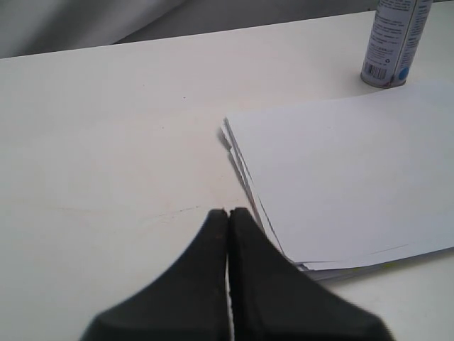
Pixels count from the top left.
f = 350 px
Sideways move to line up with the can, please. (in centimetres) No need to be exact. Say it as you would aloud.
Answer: right twenty-one centimetres
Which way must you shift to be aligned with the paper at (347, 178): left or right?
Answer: right
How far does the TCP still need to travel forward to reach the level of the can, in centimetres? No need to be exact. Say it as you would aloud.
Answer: thirty-six centimetres
